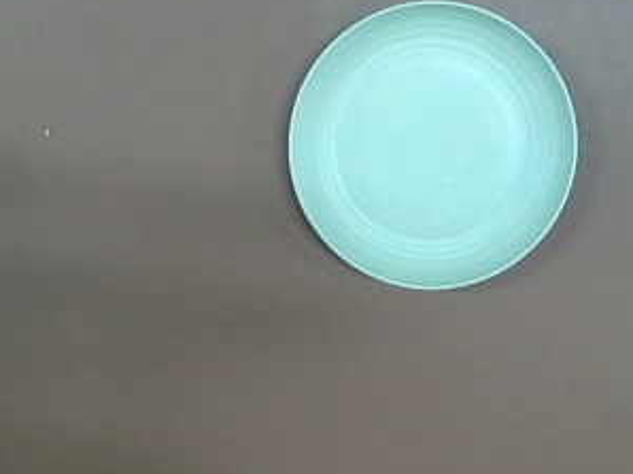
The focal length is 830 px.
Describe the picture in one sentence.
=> A round, light turquoise-green plate sits on a plain brownish-grey surface, seen from above.
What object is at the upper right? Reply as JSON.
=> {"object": "plate"}
Estimate the distance between the camera and the green plate at x=432, y=145. In centimeters, please.
=> 64.6 cm
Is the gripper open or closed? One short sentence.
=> The gripper isn't visible in this picture, so I can't tell.
Need depth of point x=139, y=334 from the camera. In centimeters, please.
=> 70.7 cm
